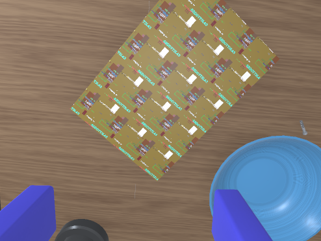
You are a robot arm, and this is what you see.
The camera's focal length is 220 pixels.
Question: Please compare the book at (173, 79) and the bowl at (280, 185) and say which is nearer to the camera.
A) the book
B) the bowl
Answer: A

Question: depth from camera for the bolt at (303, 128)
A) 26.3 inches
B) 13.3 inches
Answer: B

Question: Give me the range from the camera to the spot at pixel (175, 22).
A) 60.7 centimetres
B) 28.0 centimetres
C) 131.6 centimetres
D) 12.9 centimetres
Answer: B

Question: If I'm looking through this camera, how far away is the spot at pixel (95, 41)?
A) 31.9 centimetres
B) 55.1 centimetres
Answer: A

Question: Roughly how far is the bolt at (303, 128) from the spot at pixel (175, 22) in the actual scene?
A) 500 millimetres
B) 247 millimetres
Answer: B

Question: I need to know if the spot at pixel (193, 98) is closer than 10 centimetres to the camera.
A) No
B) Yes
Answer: A

